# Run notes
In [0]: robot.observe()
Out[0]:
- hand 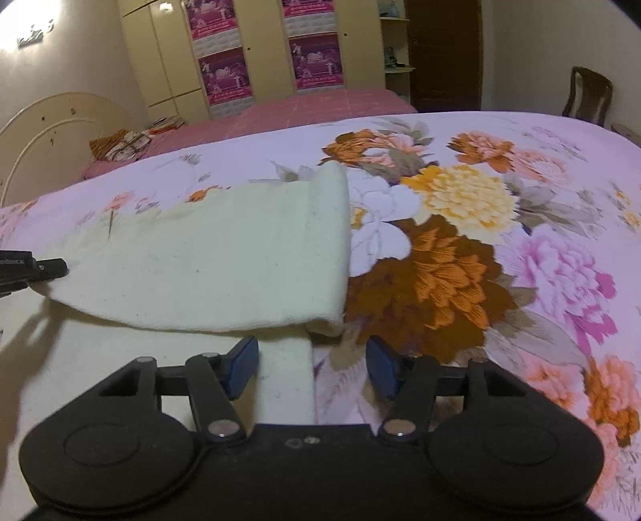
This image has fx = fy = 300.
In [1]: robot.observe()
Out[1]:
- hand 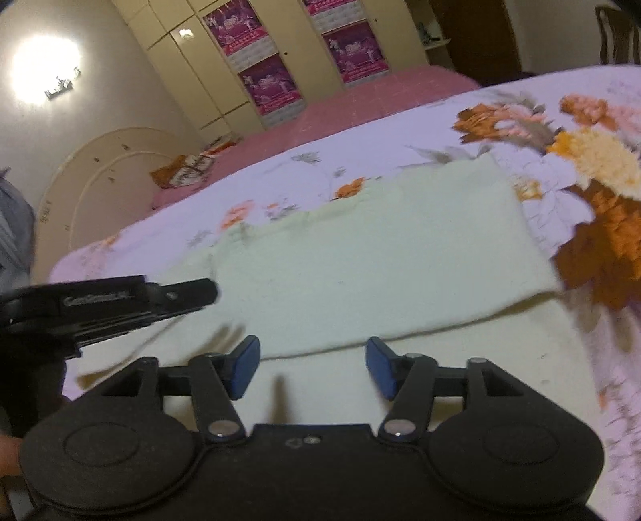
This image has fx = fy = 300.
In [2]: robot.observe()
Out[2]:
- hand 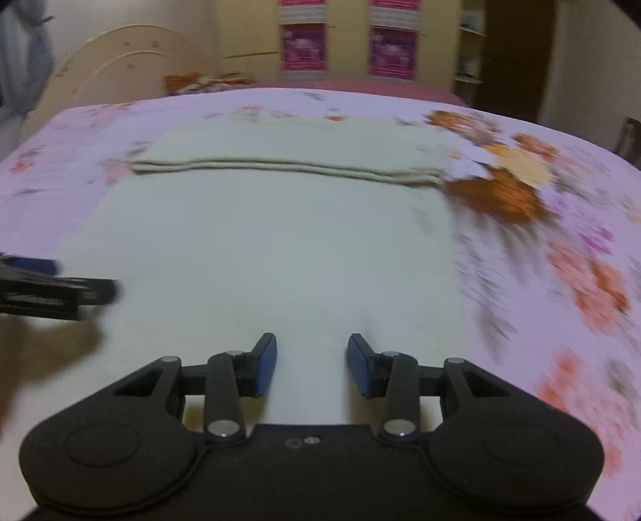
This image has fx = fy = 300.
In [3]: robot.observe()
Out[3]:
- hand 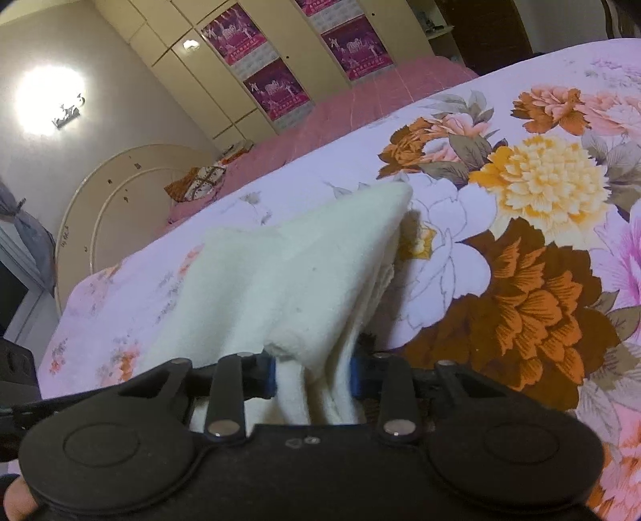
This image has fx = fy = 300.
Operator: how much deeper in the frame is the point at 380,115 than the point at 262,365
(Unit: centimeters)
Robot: 98.2 centimetres.
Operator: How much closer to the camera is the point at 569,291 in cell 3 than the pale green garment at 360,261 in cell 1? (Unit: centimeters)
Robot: 10.1 centimetres.
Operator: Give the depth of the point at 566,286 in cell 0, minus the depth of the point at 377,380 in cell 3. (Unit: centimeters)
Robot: 6.2 centimetres.
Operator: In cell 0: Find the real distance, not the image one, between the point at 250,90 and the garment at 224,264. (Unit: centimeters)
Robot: 242.2 centimetres.
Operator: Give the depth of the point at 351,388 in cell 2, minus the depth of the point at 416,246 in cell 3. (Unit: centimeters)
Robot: -5.7 centimetres.
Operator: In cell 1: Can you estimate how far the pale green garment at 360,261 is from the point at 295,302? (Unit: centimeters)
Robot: 5.5 centimetres.
